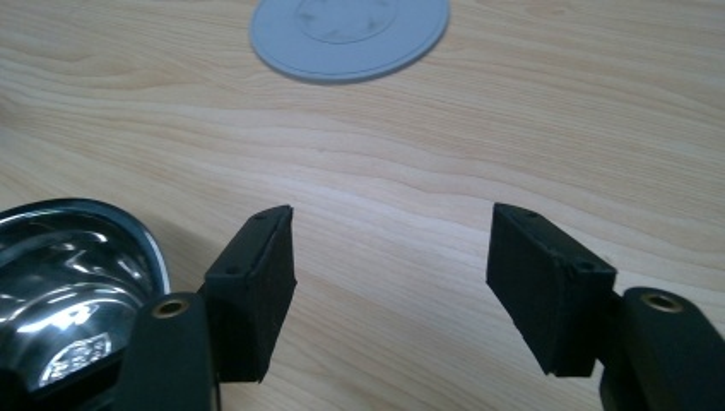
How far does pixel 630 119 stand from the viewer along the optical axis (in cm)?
22.6

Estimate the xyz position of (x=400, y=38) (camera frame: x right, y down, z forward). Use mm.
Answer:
(29, -123, 275)

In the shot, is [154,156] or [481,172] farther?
[154,156]

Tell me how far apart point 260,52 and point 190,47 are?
66mm

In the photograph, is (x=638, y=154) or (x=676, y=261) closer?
(x=676, y=261)

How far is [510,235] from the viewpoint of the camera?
3.33 inches

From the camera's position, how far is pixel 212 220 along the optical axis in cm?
21.5

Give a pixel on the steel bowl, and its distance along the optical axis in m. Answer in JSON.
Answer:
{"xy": [65, 283], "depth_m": 0.188}

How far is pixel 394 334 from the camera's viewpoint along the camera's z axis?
6.88 inches

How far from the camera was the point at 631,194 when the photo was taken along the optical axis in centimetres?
20.0

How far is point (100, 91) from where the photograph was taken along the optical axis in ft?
0.930

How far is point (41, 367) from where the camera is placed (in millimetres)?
175

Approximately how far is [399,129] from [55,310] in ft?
0.693

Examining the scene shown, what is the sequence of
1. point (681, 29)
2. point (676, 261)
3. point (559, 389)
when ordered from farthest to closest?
point (681, 29)
point (676, 261)
point (559, 389)

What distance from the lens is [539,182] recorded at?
209 mm

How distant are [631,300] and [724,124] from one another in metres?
0.237

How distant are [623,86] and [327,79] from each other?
7.69 inches

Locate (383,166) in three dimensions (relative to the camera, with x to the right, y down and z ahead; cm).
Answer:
(1.3, -2.3, 22.4)
